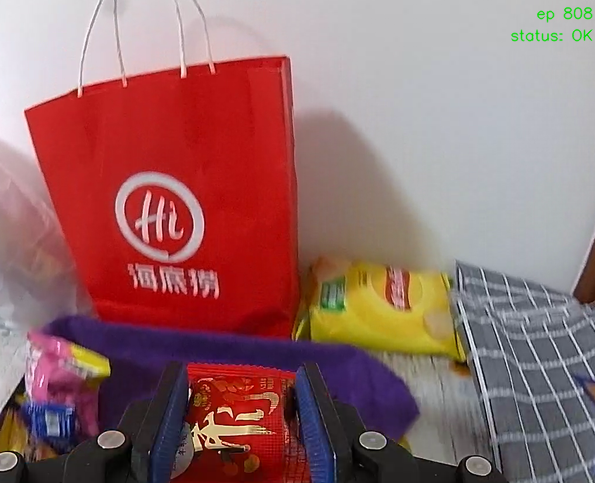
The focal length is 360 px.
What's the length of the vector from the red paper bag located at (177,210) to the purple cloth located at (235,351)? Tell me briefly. Best guess: 0.14 meters.
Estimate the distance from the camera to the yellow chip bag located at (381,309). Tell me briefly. Approximately 0.36 meters.
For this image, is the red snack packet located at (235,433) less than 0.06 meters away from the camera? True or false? false
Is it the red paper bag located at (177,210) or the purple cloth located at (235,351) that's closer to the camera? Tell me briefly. The red paper bag is nearer the lens.
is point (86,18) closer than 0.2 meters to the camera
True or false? false
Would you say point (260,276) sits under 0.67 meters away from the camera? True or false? true
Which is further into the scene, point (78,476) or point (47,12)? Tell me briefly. Point (47,12) is farther.
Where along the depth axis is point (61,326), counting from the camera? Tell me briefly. It's 0.33 meters away.
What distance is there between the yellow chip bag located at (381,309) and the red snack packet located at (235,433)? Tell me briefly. Looks like 0.28 meters.
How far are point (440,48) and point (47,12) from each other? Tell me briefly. 0.45 meters or so.
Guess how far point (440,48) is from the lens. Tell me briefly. 0.32 meters.
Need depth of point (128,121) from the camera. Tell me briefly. The depth is 0.24 meters.
